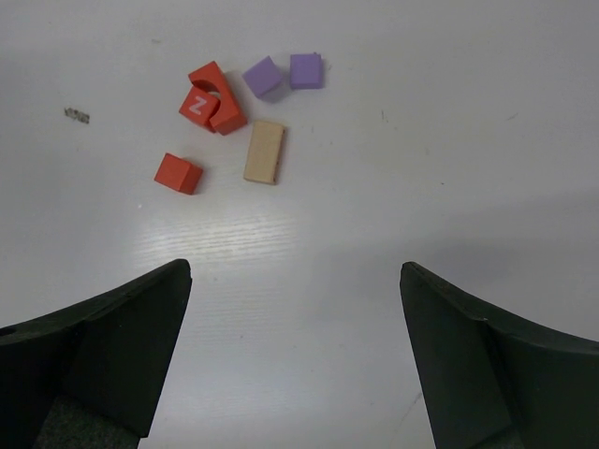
In this gripper camera view, is the pale tan block at (260, 166) narrow enough to fit between fingers that open to 20mm? Answer: No
To be centred horizontally in the shot, must the red-orange cube at (178, 173) move to the right or to the left? Answer: Right
Is the red-orange cube at (178, 173) narrow enough for gripper fingers that max out at 71mm? Answer: Yes
Is a gripper opening of 20mm wide enough to fit around the small lilac block at (265, 75)? Answer: No
